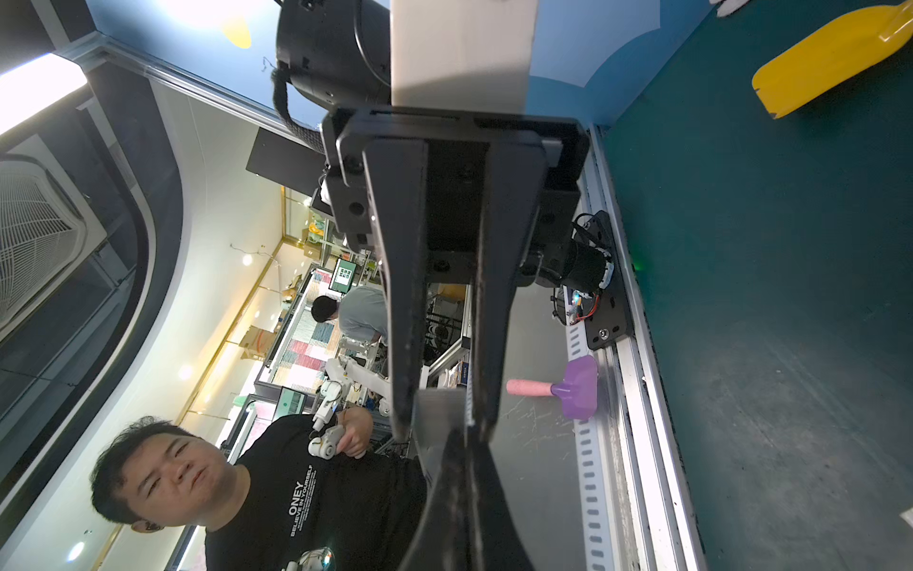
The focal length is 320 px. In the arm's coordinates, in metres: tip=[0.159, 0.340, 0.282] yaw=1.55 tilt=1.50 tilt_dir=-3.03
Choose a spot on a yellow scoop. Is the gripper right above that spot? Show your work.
Yellow scoop: at (829, 68)
Going straight down, the gripper lands at: (456, 445)
Gap right in the picture ~ 0.198 m
Gap up in the picture ~ 0.251 m
Picture right, in the arm's axes = (cos(yaw), sin(yaw)) = (cos(1.55), sin(1.55)) = (0.021, 1.000)
Picture up, in the arm's axes = (-sin(yaw), cos(yaw)) = (-1.000, 0.021)
Move = gap right * picture right + gap up * picture up = 0.198 * (0.021, 1.000) + 0.251 * (-1.000, 0.021) = (-0.247, 0.203) m
Target = tip + move = (0.159, 0.340) + (-0.247, 0.203) = (-0.088, 0.543) m
Distance to move = sqrt((-0.247)**2 + 0.203**2) = 0.320 m
Lined up (within 0.02 m)? 0.320 >= 0.02, so no
